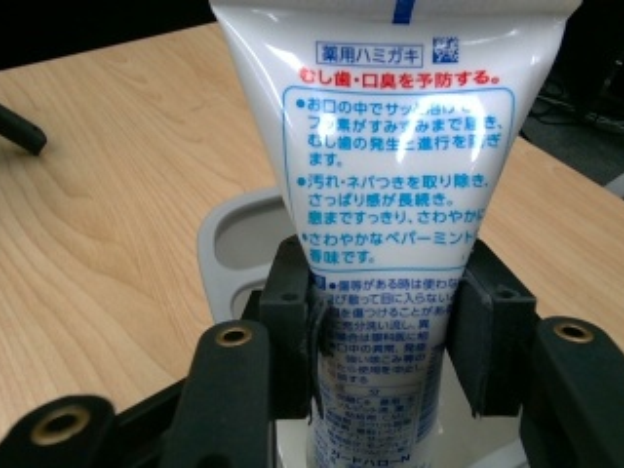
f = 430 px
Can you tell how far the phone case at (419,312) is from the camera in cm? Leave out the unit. no phone case in view
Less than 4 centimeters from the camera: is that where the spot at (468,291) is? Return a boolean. false
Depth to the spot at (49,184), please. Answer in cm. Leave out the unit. 33.4
